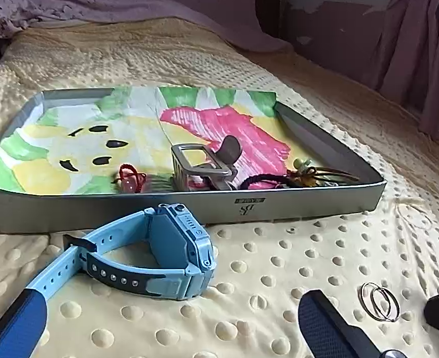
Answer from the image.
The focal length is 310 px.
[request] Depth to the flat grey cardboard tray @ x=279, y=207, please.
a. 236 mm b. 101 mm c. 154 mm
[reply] a
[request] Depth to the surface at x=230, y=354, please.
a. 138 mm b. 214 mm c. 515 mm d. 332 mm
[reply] a
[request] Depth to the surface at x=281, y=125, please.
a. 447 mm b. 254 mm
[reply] a
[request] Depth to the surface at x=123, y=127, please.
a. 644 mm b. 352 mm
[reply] b
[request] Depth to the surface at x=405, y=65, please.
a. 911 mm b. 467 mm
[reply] a
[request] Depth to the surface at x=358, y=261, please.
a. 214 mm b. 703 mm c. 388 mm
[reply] a
